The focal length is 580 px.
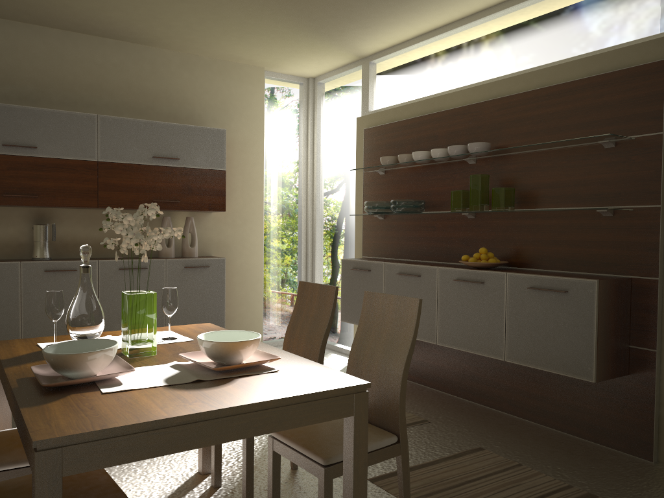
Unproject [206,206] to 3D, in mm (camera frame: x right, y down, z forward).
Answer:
(-1176, -398, 5390)

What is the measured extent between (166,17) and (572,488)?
4356mm

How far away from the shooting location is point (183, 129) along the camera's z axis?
17.2ft

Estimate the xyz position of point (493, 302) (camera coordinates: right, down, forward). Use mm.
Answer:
(1054, 348, 3745)

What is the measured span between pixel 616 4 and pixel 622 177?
3.63 ft

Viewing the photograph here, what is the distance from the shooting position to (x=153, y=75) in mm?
5412

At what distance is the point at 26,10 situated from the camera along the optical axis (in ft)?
14.8

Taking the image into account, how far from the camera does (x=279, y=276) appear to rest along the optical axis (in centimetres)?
636

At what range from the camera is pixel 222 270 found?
5499 millimetres

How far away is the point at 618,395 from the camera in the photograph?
11.2ft

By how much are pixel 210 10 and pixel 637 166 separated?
326 centimetres

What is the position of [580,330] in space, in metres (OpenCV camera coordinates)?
(1.40, 0.46, 3.24)

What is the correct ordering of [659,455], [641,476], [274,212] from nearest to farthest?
[641,476] < [659,455] < [274,212]

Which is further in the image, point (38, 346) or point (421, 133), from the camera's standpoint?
point (421, 133)

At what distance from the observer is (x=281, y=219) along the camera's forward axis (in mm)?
6354

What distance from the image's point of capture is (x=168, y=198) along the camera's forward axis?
5190mm

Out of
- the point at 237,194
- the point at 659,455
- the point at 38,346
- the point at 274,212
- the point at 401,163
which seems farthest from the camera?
the point at 274,212

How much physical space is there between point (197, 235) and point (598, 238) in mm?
3690

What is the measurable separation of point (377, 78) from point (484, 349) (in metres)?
2.93

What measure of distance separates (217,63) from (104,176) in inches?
67.6

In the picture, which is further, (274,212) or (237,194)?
(274,212)

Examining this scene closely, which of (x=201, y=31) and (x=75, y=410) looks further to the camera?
(x=201, y=31)

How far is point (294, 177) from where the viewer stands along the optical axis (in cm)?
643
